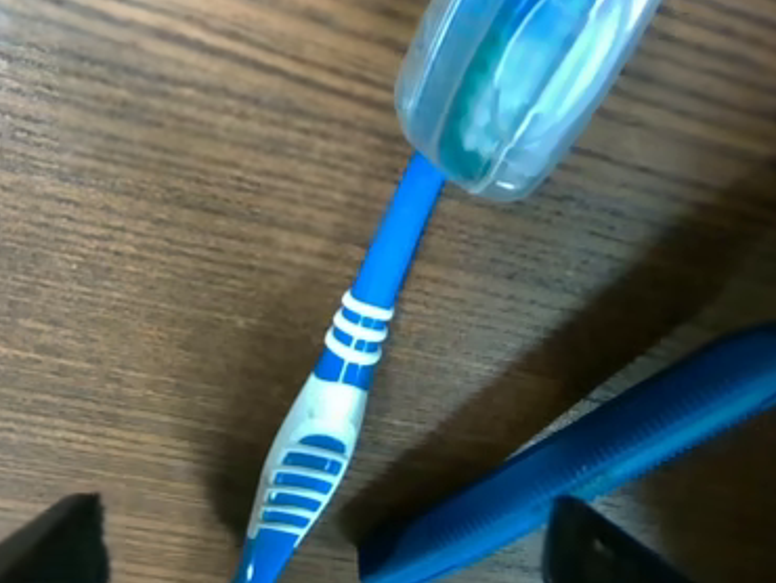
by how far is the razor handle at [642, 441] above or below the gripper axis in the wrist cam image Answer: Estimate: 3 mm up.
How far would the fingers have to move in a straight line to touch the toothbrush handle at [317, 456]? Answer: Roughly 24 mm.
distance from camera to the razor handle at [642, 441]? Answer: 107 mm.
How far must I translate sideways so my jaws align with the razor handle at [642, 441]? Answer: Probably 50 mm to the right.
